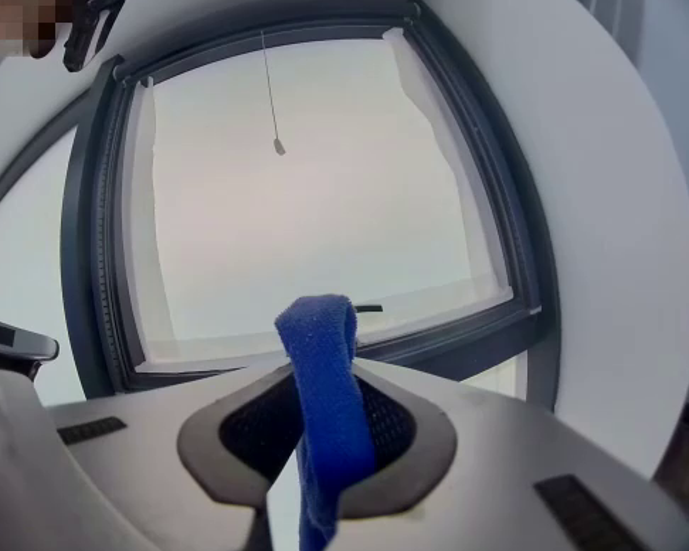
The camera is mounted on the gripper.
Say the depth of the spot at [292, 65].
364 mm
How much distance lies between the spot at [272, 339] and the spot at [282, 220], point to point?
221 mm
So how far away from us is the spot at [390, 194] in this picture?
390 mm
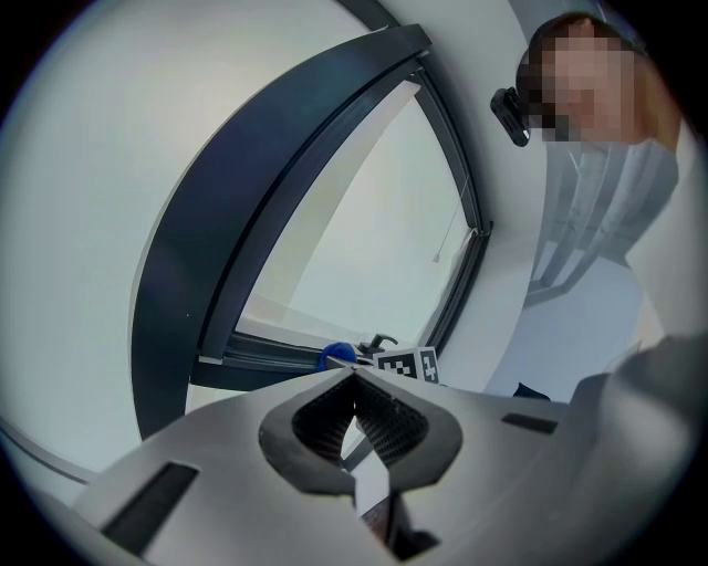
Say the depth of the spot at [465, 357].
636 mm
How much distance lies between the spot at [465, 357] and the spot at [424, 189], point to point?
711 mm
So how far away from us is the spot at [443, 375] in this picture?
665 mm
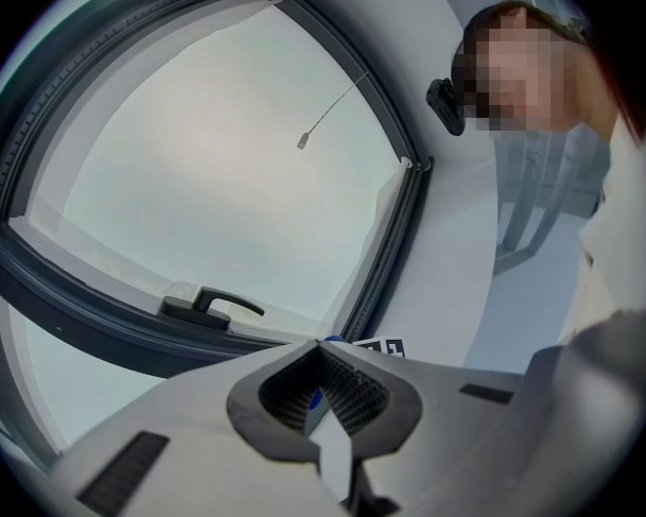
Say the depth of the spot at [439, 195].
485 mm
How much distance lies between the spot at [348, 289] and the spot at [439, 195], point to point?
466 mm
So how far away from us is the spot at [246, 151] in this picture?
236 mm
